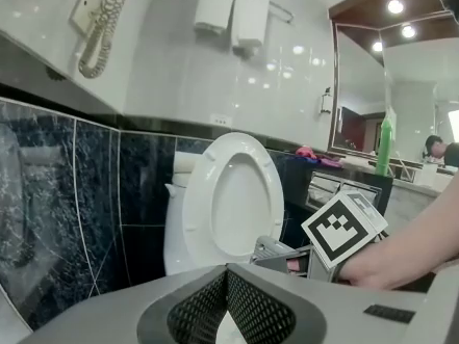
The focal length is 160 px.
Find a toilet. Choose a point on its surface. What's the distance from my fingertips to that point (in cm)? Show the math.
Where the fingertips would meet: at (235, 255), depth ~ 11.0 cm
Toilet: at (225, 192), depth ~ 50.4 cm
Ahead = object depth - fingertip depth = 50.4 - 11.0 = 39.4 cm
Right of the fingertips ~ -0.6 cm
Down from the fingertips ~ -2.5 cm
Distance = sqrt(ahead**2 + right**2 + down**2) = sqrt(39.4**2 + (-0.6)**2 + (-2.5)**2) = 39.5 cm
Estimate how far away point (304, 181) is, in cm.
71.1
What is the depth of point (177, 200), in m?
0.522
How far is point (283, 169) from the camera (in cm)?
83.4
